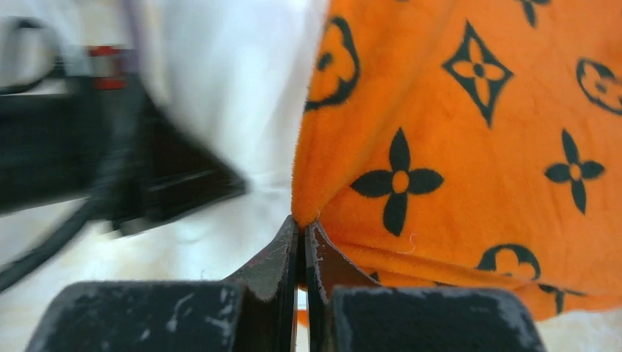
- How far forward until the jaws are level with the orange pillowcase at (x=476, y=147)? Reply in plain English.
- It's 3.5 inches.
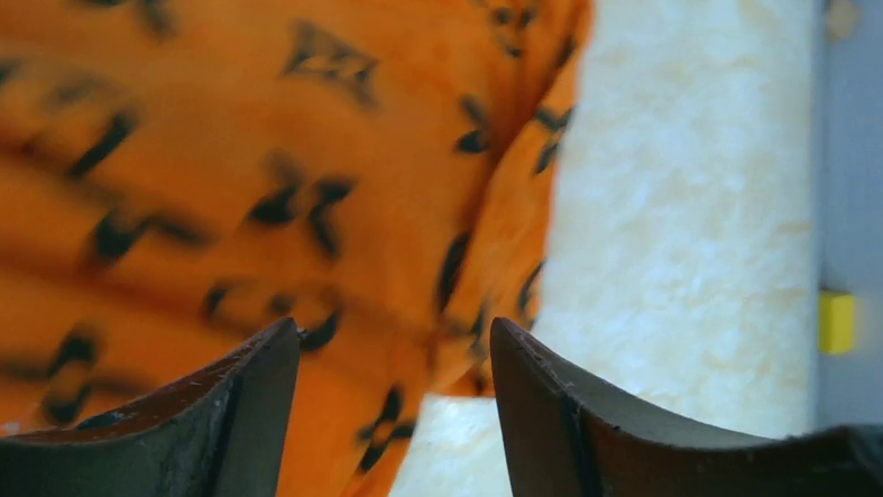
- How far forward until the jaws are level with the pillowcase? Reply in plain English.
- It's 3.7 inches.
